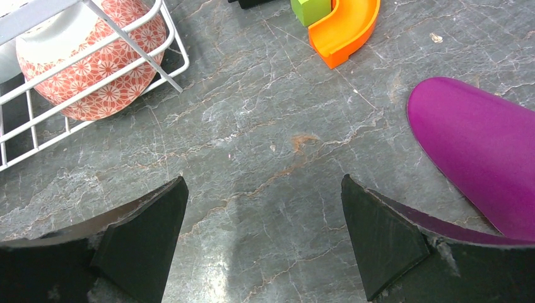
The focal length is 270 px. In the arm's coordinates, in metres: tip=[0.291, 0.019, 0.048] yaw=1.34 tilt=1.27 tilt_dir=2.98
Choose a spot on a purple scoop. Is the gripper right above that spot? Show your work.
Purple scoop: at (479, 145)
Spot straight below the gripper: (276, 197)
Error right in the image ≈ 0.116 m
Error up in the image ≈ 0.017 m
Image right, in the arm's axes = (cos(yaw), sin(yaw)) = (cos(1.34), sin(1.34)) = (0.229, 0.973)
Image up, in the arm's axes = (-sin(yaw), cos(yaw)) = (-0.973, 0.229)
Move = error right * image right + error up * image up = 0.116 * (0.229, 0.973) + 0.017 * (-0.973, 0.229) = (0.010, 0.117) m
Target = tip + move = (0.291, 0.019) + (0.010, 0.117) = (0.301, 0.136) m
Distance to move = sqrt(0.010^2 + 0.117^2) = 0.117 m
Lined up (within 0.02 m)? 0.117 >= 0.02, so no
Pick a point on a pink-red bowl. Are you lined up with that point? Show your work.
Pink-red bowl: at (94, 69)
Spot straight below the gripper: (276, 197)
Error right in the image ≈ -0.113 m
Error up in the image ≈ 0.081 m
Image right, in the arm's axes = (cos(yaw), sin(yaw)) = (cos(1.34), sin(1.34)) = (0.229, 0.973)
Image up, in the arm's axes = (-sin(yaw), cos(yaw)) = (-0.973, 0.229)
Move = error right * image right + error up * image up = -0.113 * (0.229, 0.973) + 0.081 * (-0.973, 0.229) = (-0.105, -0.091) m
Target = tip + move = (0.291, 0.019) + (-0.105, -0.091) = (0.186, -0.072) m
Distance to move = sqrt((-0.105)^2 + (-0.091)^2) = 0.139 m
Lined up (within 0.02 m)? 0.139 >= 0.02, so no
